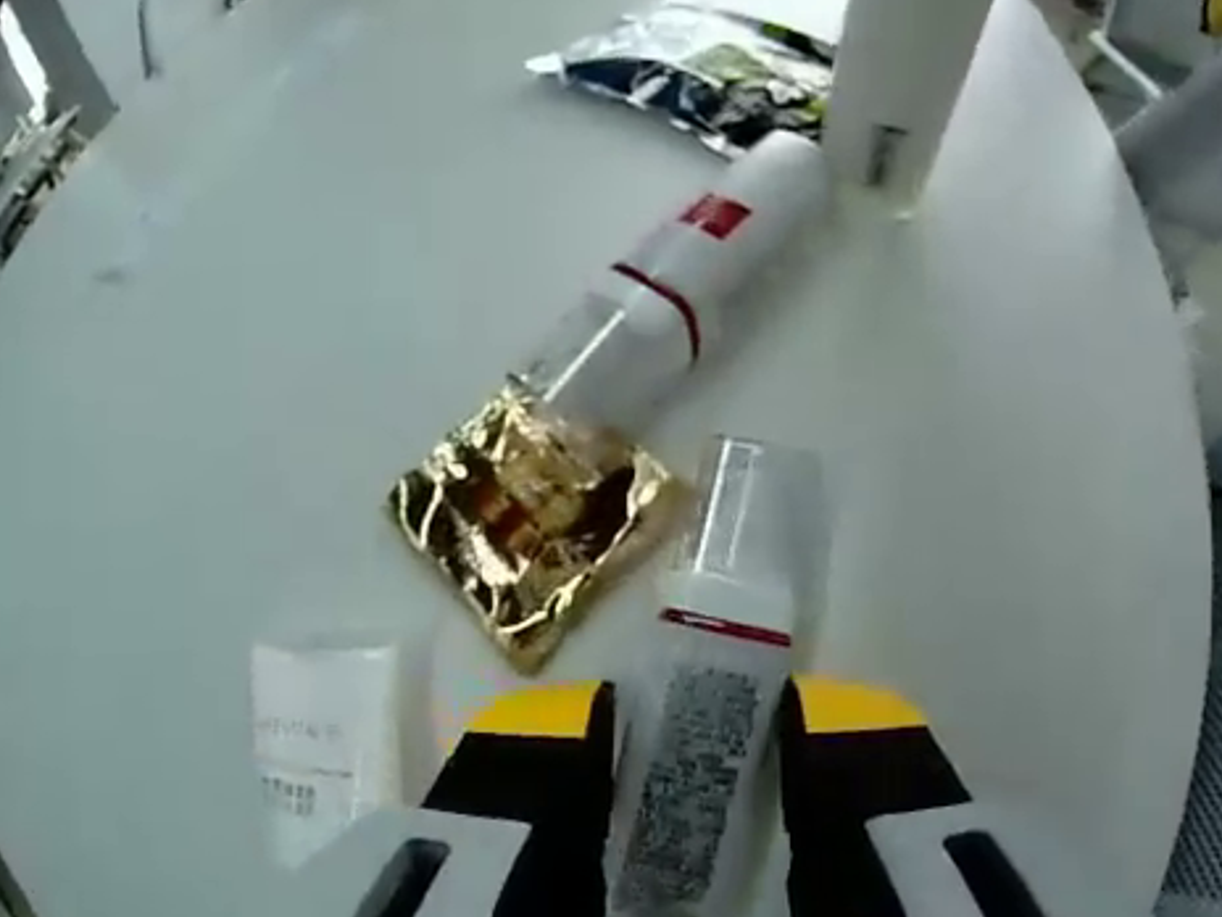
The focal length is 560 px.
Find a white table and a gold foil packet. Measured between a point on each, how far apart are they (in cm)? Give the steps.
White table: pixel (254, 322), depth ≈ 17.3 cm
Gold foil packet: pixel (530, 523), depth ≈ 13.8 cm
Gap across the image ≈ 14.9 cm
Depth gap = 17.3 − 13.8 = 3.5 cm
Straight-line distance = √(gap across the image² + depth gap²) = √(14.9² + 3.5²) = 15.3 cm
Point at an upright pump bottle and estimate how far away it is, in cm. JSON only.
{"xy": [915, 27], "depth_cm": 10.7}
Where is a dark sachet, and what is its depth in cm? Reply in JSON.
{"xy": [688, 64], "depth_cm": 21.7}
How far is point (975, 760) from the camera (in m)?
0.112
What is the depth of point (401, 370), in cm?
16.0
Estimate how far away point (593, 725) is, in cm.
8.9
